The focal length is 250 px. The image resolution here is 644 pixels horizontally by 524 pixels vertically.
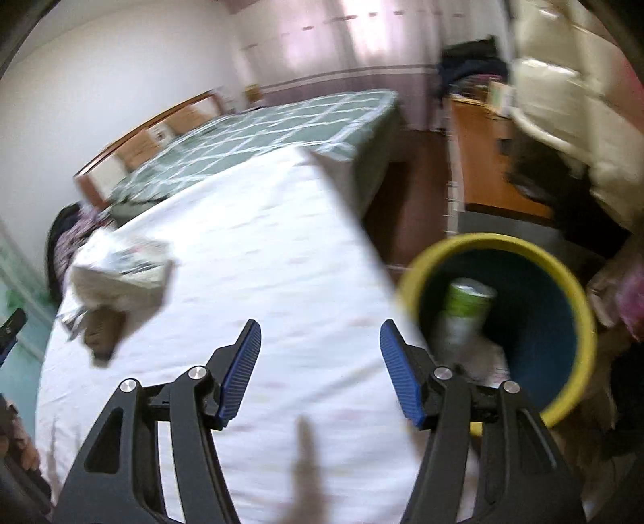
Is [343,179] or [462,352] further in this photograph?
[343,179]

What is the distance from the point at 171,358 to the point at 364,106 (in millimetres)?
1631

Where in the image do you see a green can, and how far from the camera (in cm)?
[467, 302], 25.4 cm

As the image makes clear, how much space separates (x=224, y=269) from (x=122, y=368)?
0.549 ft

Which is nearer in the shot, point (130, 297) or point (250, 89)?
point (130, 297)

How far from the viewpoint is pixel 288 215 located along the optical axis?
28.8cm

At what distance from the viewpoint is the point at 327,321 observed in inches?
7.13

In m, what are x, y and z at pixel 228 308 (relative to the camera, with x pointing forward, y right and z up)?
(0.211, -0.082, -0.041)

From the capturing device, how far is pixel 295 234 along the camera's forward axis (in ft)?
0.85

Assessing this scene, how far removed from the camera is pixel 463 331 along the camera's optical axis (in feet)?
0.87

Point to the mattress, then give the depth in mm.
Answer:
(258, 282), 225 mm

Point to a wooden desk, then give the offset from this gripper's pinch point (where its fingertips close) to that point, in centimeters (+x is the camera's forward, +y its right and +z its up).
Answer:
(483, 161), offset (48.8, 52.6, 36.4)

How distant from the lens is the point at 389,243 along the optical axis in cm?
137.9

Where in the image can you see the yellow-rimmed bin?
(579, 323)

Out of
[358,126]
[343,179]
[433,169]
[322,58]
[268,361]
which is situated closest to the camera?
[268,361]

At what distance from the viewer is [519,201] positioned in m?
0.46

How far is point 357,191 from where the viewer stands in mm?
1070

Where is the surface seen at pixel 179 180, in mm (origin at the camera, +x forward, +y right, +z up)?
(1171, -785, 465)

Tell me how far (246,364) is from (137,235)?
1.373ft

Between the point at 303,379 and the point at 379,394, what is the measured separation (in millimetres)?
52

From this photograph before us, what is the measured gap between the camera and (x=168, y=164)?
5.323ft
